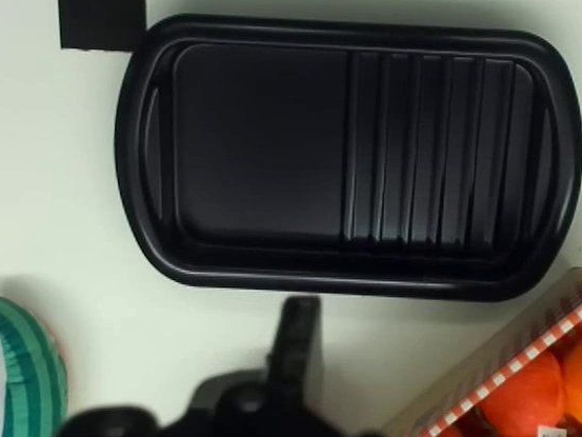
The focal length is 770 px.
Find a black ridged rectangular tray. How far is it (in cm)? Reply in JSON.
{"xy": [347, 155], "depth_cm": 44.6}
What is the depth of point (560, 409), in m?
0.432
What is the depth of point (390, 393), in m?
0.492
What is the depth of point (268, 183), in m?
0.453
